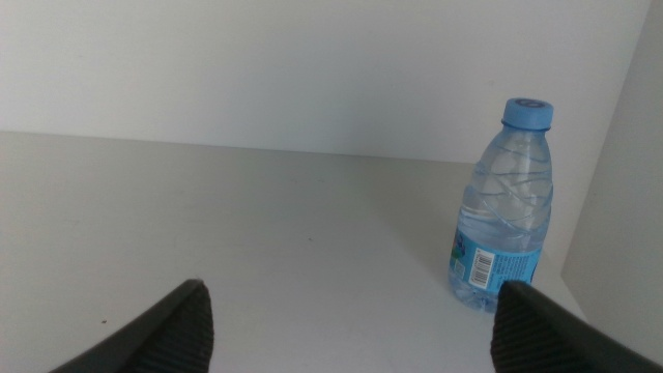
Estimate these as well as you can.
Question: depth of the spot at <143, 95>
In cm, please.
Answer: 61.9cm.

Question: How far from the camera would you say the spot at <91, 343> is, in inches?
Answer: 12.8in.

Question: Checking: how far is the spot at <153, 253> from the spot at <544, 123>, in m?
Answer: 0.334m.

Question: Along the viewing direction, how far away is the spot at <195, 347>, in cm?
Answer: 10.4cm.

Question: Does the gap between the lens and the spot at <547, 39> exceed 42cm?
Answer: Yes.

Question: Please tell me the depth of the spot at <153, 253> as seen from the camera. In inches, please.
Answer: 16.5in.

